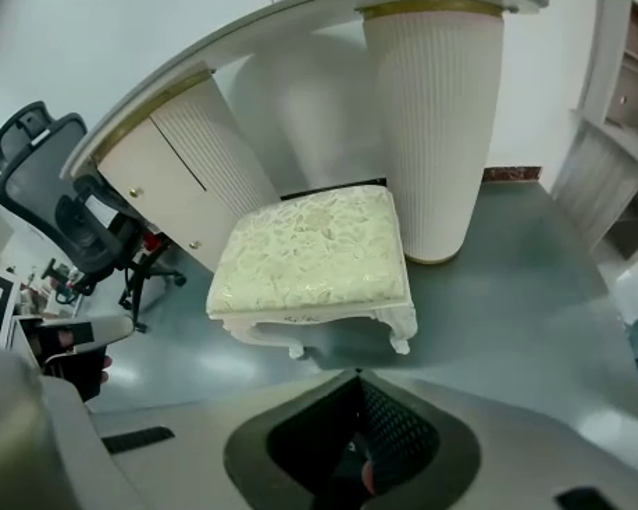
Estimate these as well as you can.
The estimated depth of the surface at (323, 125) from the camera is 779 millimeters.
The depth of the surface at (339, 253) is 303 millimeters.
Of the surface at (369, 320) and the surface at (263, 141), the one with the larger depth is the surface at (263, 141).
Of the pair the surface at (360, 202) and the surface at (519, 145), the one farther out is the surface at (519, 145).
